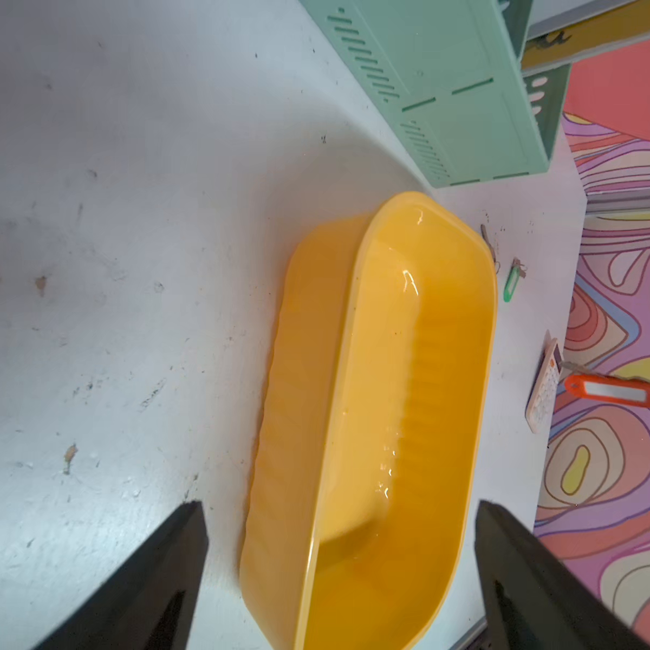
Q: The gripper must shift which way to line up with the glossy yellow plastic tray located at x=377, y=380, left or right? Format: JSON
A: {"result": "right"}
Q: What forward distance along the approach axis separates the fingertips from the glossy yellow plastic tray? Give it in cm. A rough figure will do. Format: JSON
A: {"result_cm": 17}
